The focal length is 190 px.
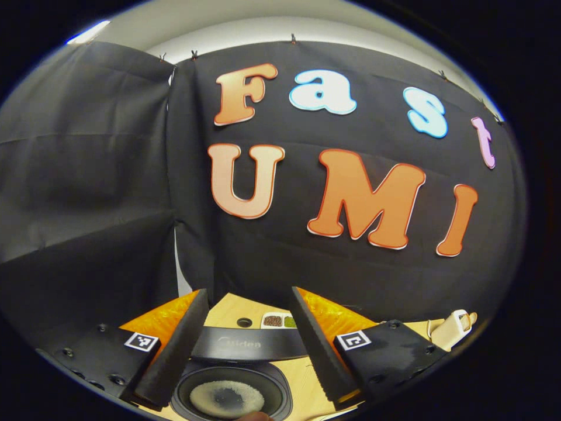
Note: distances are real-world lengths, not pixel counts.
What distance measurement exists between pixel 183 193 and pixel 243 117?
49.6 centimetres

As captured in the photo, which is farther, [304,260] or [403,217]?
[304,260]

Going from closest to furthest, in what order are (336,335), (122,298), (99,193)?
(336,335) < (99,193) < (122,298)

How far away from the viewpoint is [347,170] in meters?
0.540

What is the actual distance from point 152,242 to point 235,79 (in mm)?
939

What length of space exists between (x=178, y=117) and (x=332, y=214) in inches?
33.51

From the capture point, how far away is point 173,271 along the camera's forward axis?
3.125 feet

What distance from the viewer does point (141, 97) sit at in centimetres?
52.4

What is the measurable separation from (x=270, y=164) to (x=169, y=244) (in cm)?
72.5

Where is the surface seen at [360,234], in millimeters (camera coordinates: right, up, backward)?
(257, -85, -556)

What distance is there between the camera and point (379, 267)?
558 mm

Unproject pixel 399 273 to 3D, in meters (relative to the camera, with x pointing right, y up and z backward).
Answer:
(0.445, -0.248, -0.545)

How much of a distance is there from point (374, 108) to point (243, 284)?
3.137 ft

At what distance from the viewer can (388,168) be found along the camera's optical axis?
0.502m

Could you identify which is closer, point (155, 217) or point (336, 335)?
point (336, 335)

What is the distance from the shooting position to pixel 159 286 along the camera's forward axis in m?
0.829

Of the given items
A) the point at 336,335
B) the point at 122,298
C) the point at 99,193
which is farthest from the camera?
the point at 122,298

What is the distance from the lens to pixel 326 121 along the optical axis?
1.792 ft

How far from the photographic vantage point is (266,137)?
0.616 metres

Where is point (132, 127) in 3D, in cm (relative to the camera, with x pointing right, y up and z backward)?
(-59.0, 40.9, -52.3)

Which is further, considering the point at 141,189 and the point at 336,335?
the point at 141,189

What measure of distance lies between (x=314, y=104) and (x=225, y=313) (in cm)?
91.1

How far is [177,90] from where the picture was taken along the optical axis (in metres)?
0.684
